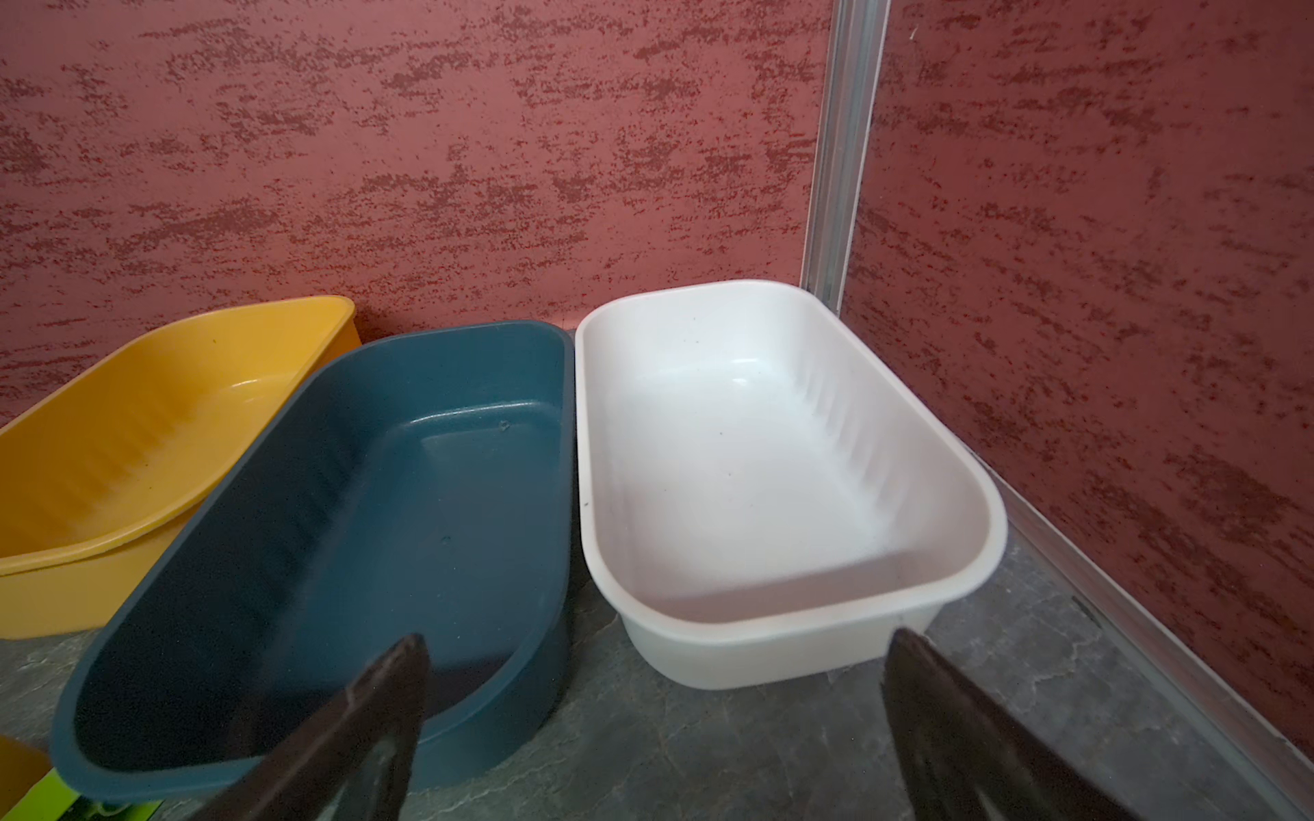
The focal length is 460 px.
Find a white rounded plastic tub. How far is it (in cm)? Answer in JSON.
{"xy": [791, 514], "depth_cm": 25.4}
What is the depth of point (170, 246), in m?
0.374
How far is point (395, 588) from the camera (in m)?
0.240
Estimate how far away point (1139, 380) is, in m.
0.239
